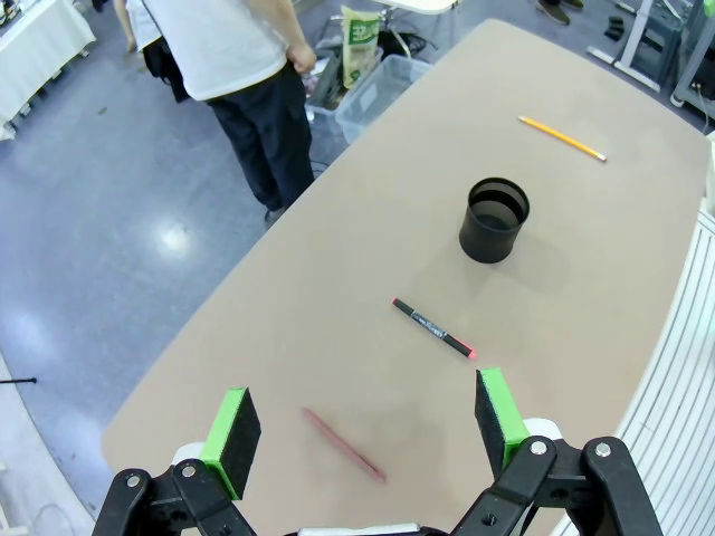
Prompt: Quick one: depth of the point at 49,176, in m? No need to be exact. Format: JSON
Response: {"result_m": 2.2}

Prompt: Is the gap between the camera and the point at 520,142 smaller than 0.3m? Format: JSON
Response: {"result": false}

Prompt: How far apart are the point at 456,379 and the point at 410,36 in real space, point to point, in m? No need to be exact. Format: JSON
Response: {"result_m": 2.2}

Prompt: For this photo, is the point at 410,36 or the point at 48,355 closer to the camera? Format: JSON
Response: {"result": "point at 48,355"}

